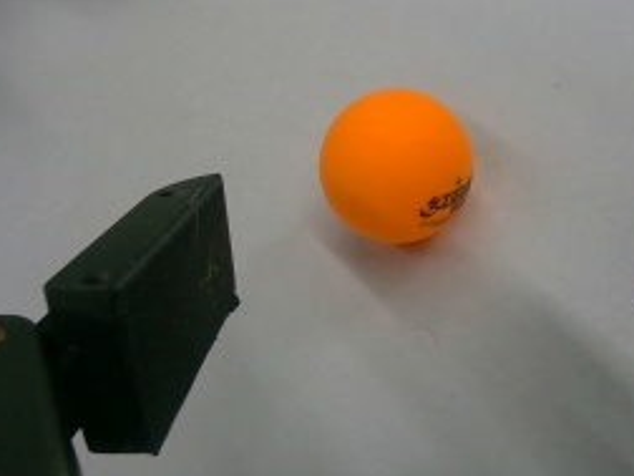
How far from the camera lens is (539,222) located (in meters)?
0.140

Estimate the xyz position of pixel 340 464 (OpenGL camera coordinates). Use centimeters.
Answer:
(0.6, -5.3, -13.0)

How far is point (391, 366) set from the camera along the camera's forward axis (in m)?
0.137

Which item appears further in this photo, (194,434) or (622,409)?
(194,434)

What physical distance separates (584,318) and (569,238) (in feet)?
0.073

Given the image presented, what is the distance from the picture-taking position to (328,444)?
133 mm

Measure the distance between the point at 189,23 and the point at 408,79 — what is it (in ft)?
0.346

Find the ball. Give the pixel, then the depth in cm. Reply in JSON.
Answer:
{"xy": [396, 167], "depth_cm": 12.3}

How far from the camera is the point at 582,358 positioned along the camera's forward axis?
0.397 ft

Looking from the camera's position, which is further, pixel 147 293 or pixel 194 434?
pixel 194 434

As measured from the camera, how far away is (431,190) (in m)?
0.124

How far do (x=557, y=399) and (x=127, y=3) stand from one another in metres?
0.242

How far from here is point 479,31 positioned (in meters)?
0.179

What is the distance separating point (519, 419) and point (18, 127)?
218 millimetres

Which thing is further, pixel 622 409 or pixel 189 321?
pixel 622 409

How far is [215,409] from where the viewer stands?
148 mm

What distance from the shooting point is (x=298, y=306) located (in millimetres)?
154

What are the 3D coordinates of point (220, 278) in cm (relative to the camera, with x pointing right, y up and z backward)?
(-1.6, -0.7, -9.9)
